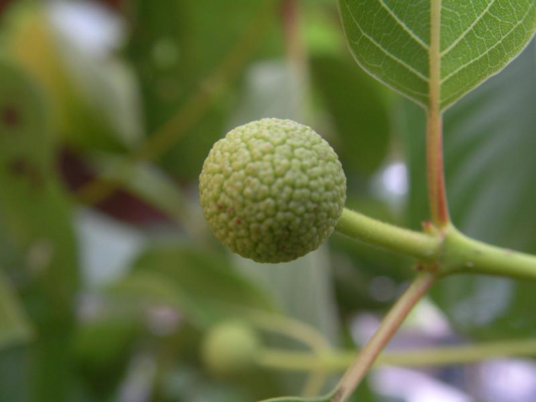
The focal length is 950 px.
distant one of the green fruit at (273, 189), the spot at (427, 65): The spot at (427, 65)
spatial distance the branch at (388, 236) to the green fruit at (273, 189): 20 millimetres
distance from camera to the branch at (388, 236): 136 millimetres
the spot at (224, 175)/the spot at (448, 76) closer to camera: The spot at (224, 175)
